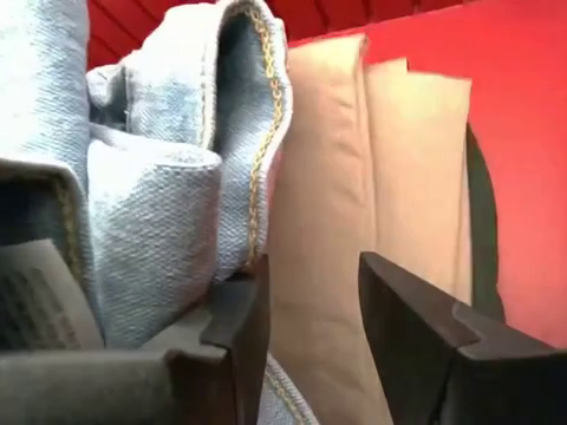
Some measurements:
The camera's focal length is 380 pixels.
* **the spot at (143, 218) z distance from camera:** 78 millimetres
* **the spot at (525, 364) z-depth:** 46 millimetres
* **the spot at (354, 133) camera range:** 202 millimetres
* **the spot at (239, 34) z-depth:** 111 millimetres
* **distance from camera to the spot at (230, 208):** 100 millimetres
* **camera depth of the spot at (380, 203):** 202 millimetres
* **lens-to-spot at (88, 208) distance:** 84 millimetres
